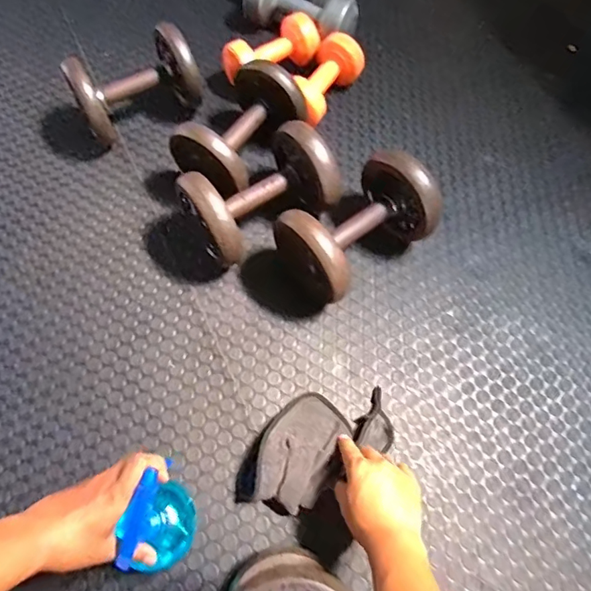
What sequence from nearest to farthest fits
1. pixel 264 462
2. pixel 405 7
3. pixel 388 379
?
pixel 264 462
pixel 388 379
pixel 405 7

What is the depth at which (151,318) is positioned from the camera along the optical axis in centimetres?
70.5

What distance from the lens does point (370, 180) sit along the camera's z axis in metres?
0.720

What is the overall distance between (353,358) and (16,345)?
480 millimetres

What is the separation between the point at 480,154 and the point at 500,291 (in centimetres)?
25.9

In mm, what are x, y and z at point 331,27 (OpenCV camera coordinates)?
(63, -474, 852)

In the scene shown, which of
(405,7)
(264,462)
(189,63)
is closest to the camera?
(264,462)

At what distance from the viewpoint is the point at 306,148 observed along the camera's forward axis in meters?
0.692

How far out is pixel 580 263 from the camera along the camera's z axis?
2.490 feet

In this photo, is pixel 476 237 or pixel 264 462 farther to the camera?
pixel 476 237

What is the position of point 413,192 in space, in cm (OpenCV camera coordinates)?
(16.4, -14.4, 67.8)

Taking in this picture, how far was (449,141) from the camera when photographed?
85.2 centimetres

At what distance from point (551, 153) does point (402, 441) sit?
1.862 ft

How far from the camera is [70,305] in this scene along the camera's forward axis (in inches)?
27.78

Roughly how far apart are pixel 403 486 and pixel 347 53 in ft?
2.279

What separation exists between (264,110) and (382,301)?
35.8 cm

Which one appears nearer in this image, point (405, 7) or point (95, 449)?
point (95, 449)

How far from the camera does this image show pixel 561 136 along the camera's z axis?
34.17 inches

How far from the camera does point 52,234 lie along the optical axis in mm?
749

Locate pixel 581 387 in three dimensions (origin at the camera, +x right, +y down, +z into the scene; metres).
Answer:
(0.397, 0.128, 0.690)

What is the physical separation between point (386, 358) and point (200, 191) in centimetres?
34.5

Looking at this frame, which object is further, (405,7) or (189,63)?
(405,7)

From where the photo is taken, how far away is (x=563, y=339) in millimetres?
713
